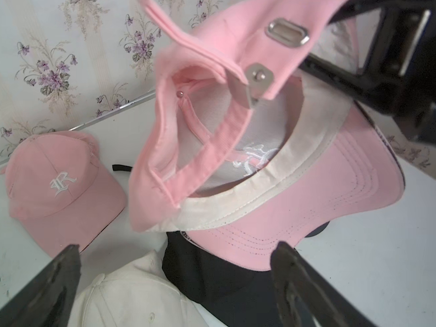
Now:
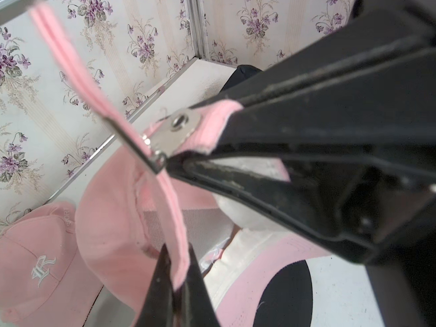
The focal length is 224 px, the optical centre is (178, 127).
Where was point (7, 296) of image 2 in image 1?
[24, 193]
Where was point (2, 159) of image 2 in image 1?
[50, 72]
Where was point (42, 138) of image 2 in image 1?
[88, 69]
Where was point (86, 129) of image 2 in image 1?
[126, 79]
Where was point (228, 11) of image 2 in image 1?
hidden
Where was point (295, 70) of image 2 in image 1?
moved
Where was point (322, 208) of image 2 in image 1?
moved
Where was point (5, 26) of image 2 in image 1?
out of view
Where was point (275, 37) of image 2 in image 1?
hidden
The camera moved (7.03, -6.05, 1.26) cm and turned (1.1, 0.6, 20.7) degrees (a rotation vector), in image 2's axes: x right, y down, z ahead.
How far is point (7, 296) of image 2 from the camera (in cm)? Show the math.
In image 1: (24, 193)
Lens distortion: small, but non-square pixels can throw off triangulation
Depth ~ 37.4 cm
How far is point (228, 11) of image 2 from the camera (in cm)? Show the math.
In image 1: hidden, so can't triangulate
Depth ~ 70.8 cm
